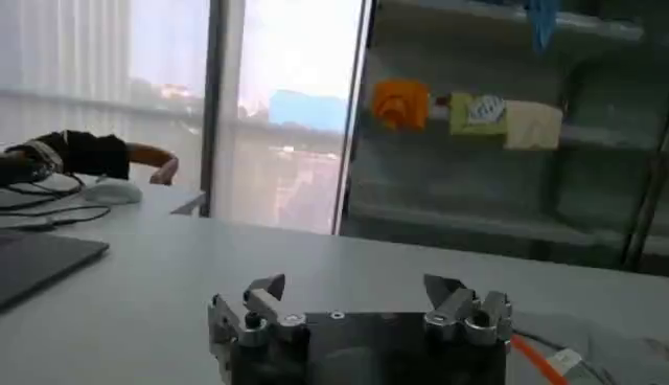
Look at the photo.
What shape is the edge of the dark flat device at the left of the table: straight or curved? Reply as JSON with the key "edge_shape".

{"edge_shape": "straight"}

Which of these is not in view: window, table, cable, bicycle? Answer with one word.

Bicycle

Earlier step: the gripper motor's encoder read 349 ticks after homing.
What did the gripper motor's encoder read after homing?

It read 349 ticks.

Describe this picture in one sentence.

A two-jawed gripper is held over a pale table in a room with bright windows, and colourful cloths hang from shelves in the background.

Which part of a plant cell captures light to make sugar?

The chloroplast

If I'm looking through this camera, how far away is the point seen at 544,361? (in centimetres) Reply in plain English.

From where the picture was taken, the point seen at 544,361 is about 34.6 cm away.

